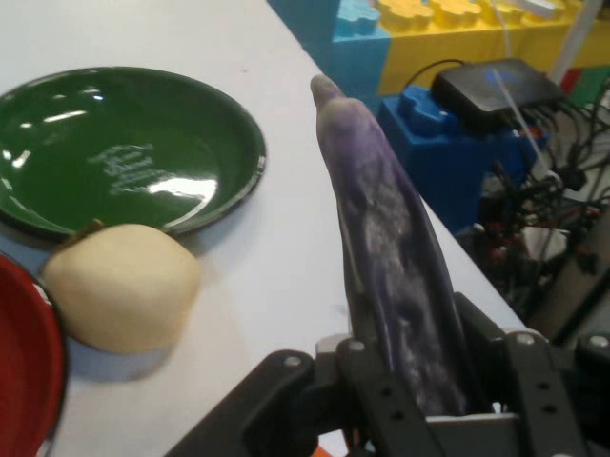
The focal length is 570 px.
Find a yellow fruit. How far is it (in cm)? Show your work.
Pixel: (123, 286)
Edges: (49, 259), (187, 312)
Span in the image = sqrt((187 - 49)**2 + (312 - 259)**2) = 148 px
True span ~ 8.9 cm
Distance = focal length * true span / span in the image = 570 * 8.9 / 148 = 34.3 cm
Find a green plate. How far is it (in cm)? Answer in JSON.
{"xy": [115, 148], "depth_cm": 48.8}
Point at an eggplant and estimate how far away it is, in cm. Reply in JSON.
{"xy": [387, 248], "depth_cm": 17.8}
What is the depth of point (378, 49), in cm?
134.9
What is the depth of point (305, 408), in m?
0.133
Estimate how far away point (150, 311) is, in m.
0.320
